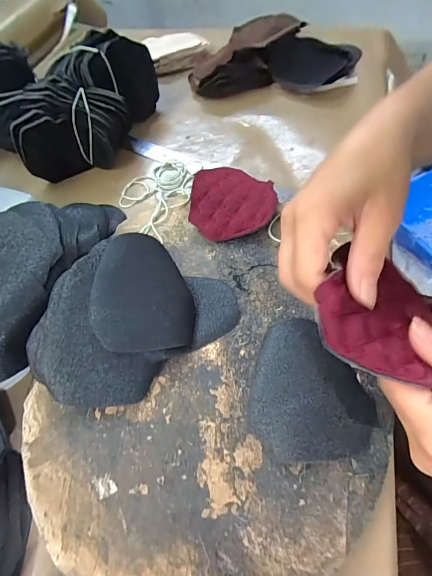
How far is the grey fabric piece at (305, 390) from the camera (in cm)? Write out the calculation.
Edges: (307, 319), (307, 462)
Actual size ≈ 10.7 cm
Size in pixels = 462 − 319 = 143 px
Focal length ≈ 350 px
Distance = focal length × actual size / size in pixels = 350 × 10.7 / 143 = 26.2 cm
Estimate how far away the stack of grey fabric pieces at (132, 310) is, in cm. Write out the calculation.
Edges: (61, 402), (219, 279)
Actual size ≈ 16.5 cm
Size in pixels = √((219 − 61)² + (402 − 279)²) = 200 px
Distance = focal length × actual size / size in pixels = 350 × 16.5 / 200 = 28.9 cm
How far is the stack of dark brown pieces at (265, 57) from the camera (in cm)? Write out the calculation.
Edges: (192, 69), (360, 58)
Actual size ≈ 25.8 cm
Size in pixels = √((360 − 192)² + (69 − 58)²) = 168 px
Distance = focal length × actual size / size in pixels = 350 × 25.8 / 168 = 53.8 cm
